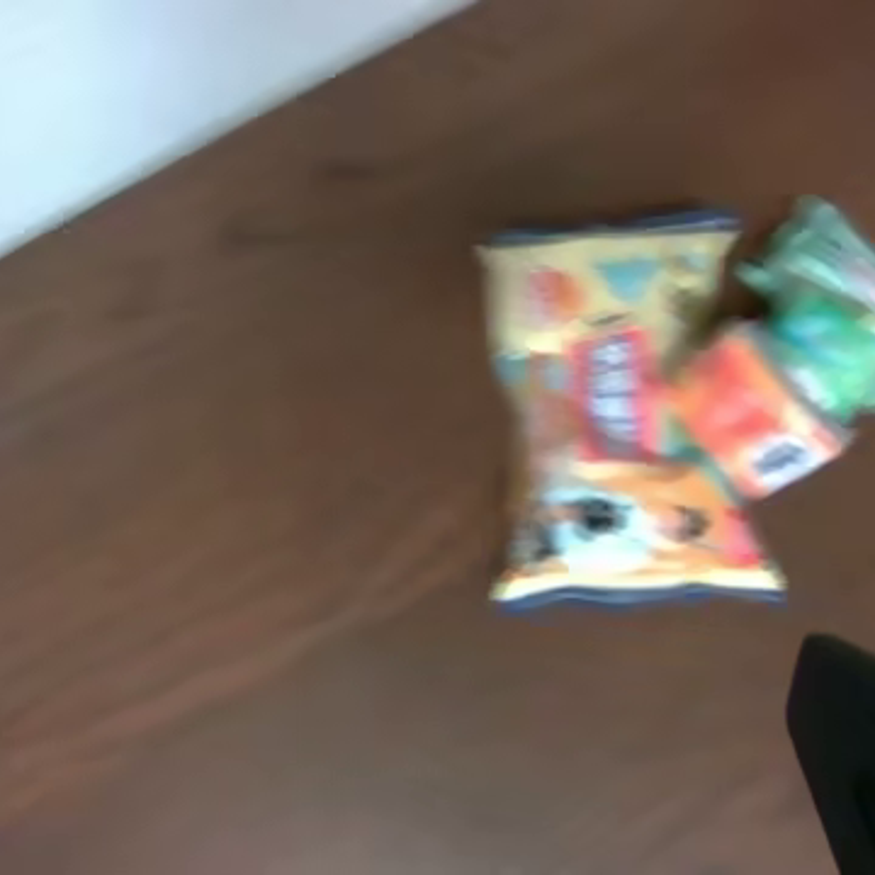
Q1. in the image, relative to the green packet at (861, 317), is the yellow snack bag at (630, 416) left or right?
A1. left

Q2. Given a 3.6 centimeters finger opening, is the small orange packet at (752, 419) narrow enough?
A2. no

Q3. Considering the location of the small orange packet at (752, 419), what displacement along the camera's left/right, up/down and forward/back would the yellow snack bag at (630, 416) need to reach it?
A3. 4.3 centimeters to the right, 0.2 centimeters down, 4.5 centimeters back

